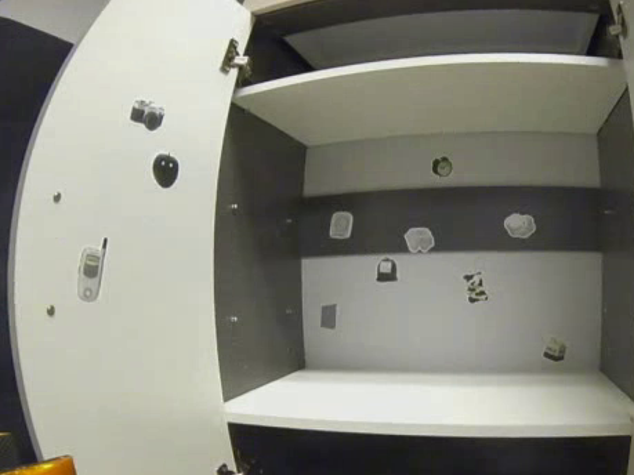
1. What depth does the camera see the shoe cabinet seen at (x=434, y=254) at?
Somewhere near 681 mm.
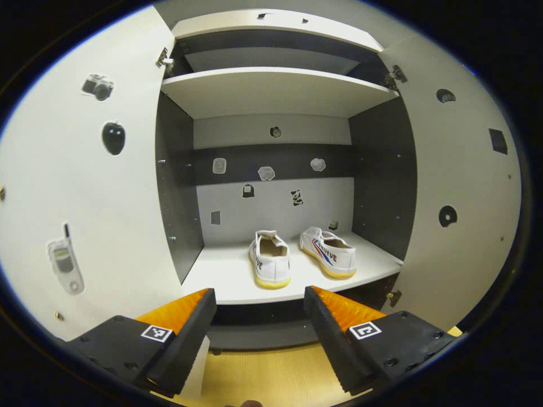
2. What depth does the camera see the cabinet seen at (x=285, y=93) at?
Somewhere near 339 mm.
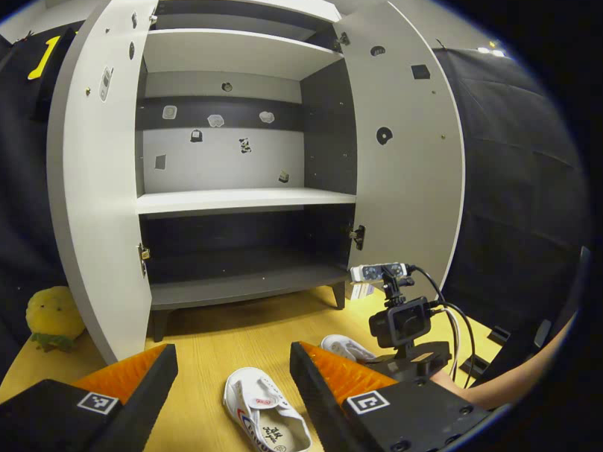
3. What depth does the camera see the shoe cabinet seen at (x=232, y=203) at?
Somewhere near 397 mm.
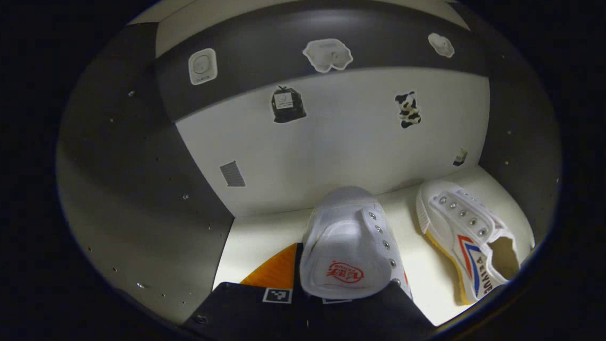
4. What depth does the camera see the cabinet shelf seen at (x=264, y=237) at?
Somewhere near 229 mm.
